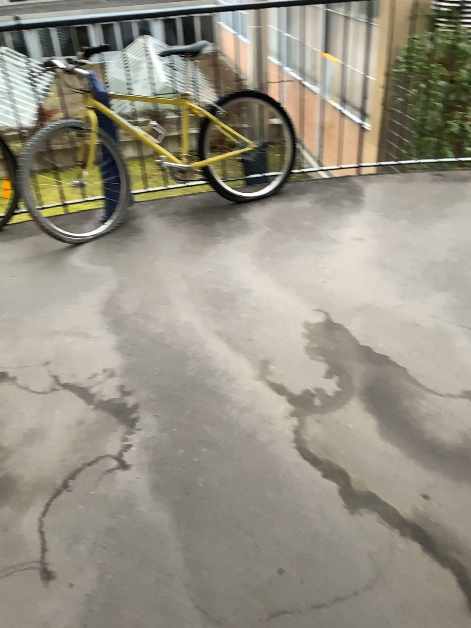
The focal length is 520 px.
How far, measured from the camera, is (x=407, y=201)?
10.1 ft

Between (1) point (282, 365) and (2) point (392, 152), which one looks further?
(2) point (392, 152)

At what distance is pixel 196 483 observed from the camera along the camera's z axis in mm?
1575

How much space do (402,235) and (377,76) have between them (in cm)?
107

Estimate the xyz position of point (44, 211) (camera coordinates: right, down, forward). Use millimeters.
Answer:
(-985, -498, 2693)

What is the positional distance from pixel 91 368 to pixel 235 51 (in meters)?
2.03

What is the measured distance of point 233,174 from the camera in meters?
3.15

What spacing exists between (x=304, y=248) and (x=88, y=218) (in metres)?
1.21

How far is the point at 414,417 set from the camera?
1.74m

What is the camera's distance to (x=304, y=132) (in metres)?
3.21

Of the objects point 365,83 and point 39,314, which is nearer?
point 39,314

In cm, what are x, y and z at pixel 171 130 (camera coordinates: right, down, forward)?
(-36, -100, 295)

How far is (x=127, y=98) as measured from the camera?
285 cm

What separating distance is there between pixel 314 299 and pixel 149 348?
0.76 m

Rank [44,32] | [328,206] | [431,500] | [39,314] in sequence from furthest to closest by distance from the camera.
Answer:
[328,206]
[44,32]
[39,314]
[431,500]

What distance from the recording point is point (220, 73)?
296 centimetres

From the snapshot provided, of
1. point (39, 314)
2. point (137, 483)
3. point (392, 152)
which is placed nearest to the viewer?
point (137, 483)

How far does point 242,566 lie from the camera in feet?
4.47

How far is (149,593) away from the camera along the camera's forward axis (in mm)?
1315

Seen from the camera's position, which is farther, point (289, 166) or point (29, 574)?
point (289, 166)

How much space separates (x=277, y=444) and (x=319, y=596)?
1.58 feet

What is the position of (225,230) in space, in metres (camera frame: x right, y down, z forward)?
(-0.05, -0.43, 2.92)

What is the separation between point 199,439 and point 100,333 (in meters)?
0.74
